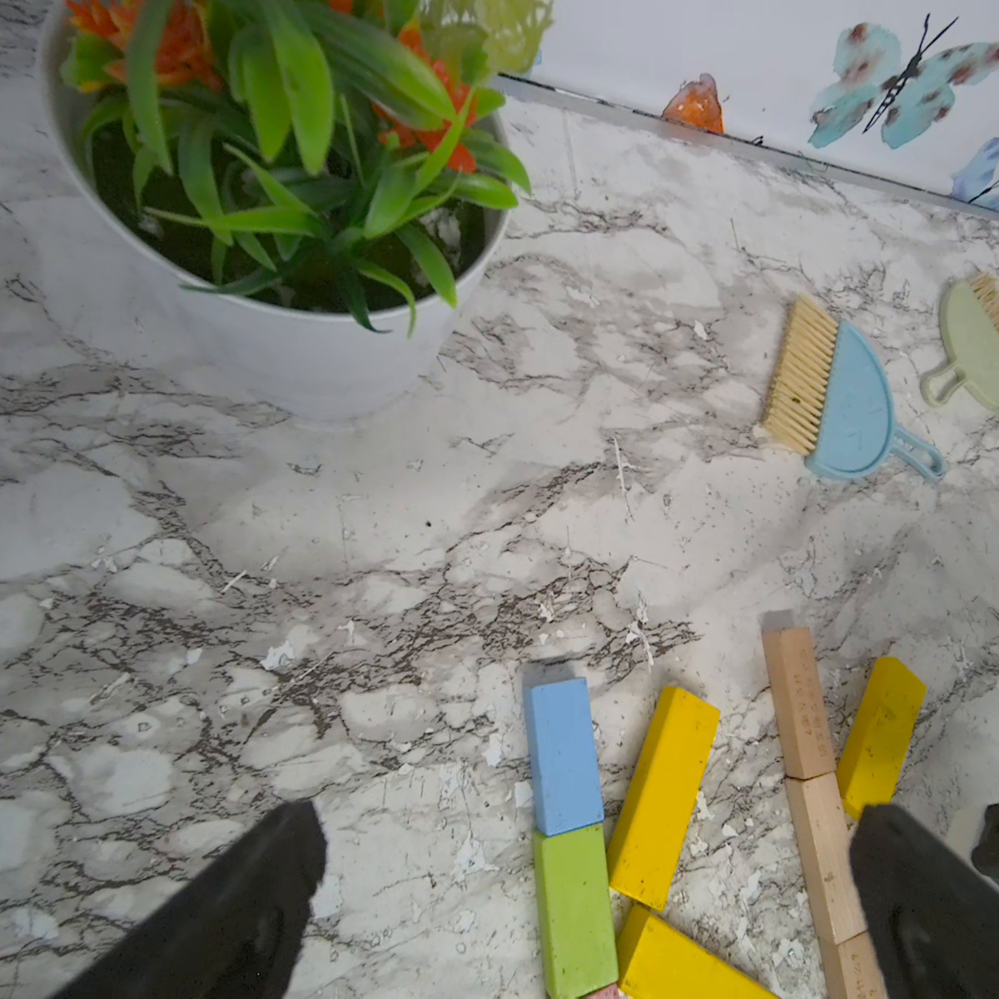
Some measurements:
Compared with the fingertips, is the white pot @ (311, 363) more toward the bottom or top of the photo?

top

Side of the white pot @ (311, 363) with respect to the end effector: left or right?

left

